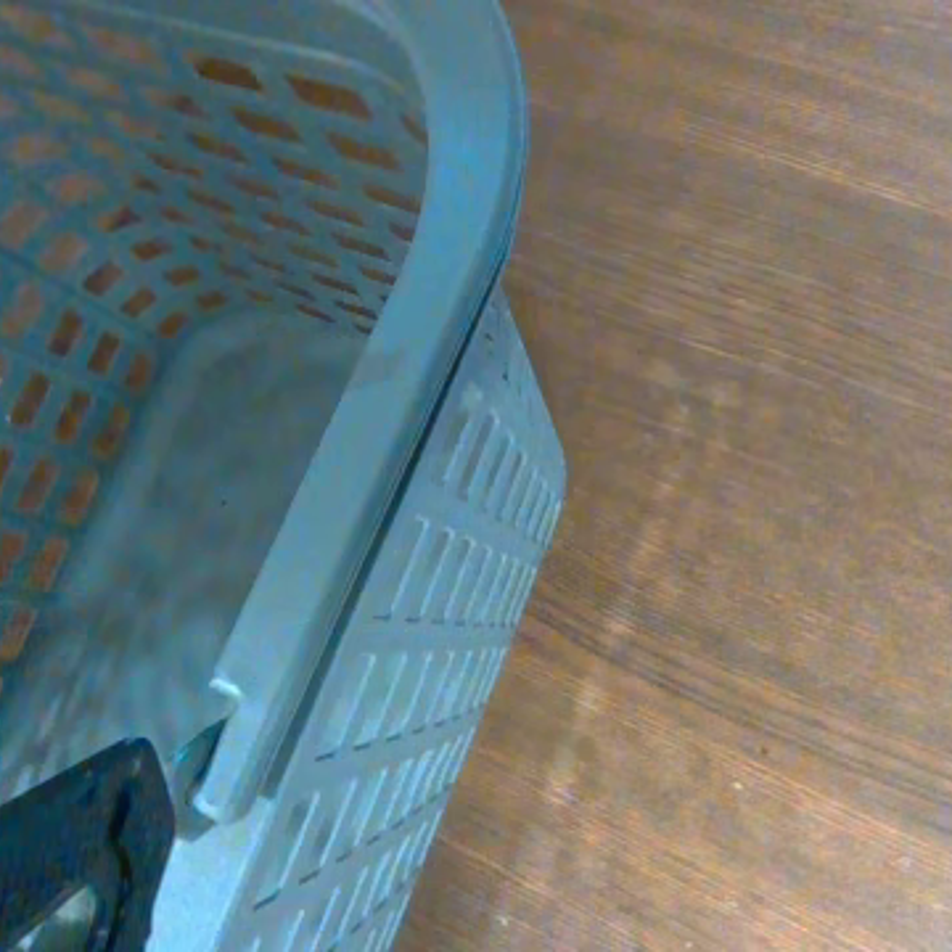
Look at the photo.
Input: How far should the end effector advance along its axis to be level with the basket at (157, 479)?
A. 32.2 cm
B. 64.1 cm
C. 45.5 cm
D. 22.8 cm
Output: A
Input: Before grasping the basket, should you move the gripper right?
A. Yes
B. No
Output: B
